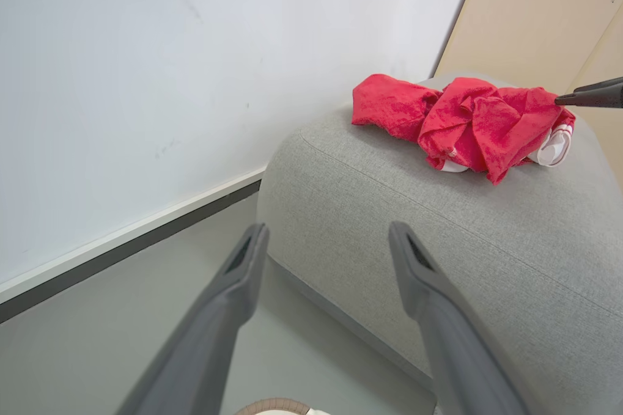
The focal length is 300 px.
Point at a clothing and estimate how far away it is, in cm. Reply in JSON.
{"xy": [480, 125], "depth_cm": 35.8}
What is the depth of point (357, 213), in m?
0.39
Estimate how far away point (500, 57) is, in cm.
131.3
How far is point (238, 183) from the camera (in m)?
0.74
